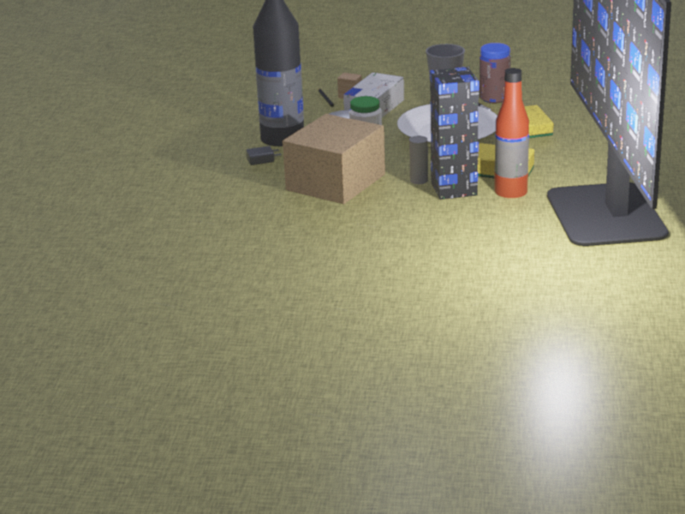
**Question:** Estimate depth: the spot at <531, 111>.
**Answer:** 290 centimeters.

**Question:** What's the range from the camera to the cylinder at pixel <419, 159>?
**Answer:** 266 centimeters.

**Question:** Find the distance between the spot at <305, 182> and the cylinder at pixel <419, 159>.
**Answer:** 21 centimeters.

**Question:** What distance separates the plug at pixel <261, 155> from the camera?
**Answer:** 278 centimeters.

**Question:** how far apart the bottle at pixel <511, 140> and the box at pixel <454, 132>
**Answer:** 10 centimeters.

